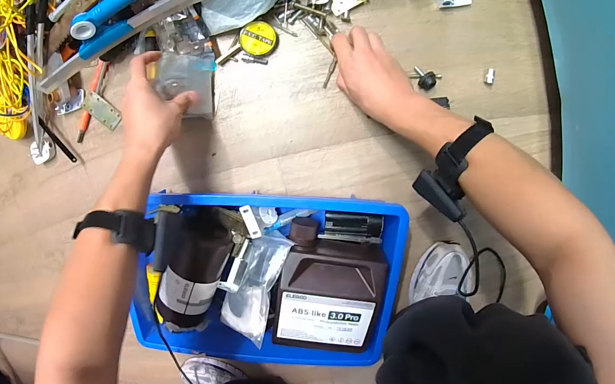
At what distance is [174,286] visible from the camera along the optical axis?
0.457m

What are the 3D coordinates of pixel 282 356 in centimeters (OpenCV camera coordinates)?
(-3.8, 27.5, 50.9)

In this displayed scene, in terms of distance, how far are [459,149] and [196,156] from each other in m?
0.374

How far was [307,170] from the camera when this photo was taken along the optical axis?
50.3 cm

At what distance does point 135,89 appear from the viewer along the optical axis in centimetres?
34.7

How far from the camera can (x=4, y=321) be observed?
623 mm

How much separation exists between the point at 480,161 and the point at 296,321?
1.103 feet

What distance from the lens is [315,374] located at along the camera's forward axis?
624 millimetres

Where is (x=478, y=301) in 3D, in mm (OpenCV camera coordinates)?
(345, 203, 574)

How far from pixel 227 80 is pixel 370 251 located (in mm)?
333

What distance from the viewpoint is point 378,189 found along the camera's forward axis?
51.1cm

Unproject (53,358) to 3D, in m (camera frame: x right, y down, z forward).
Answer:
(-0.215, 0.136, 0.195)

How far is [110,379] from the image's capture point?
23.9 cm

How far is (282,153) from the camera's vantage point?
19.59 inches

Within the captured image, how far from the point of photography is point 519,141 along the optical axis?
493 millimetres

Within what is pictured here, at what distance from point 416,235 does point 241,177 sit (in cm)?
29.9

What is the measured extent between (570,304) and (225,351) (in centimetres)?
52.2

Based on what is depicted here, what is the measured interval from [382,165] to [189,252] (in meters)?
0.313
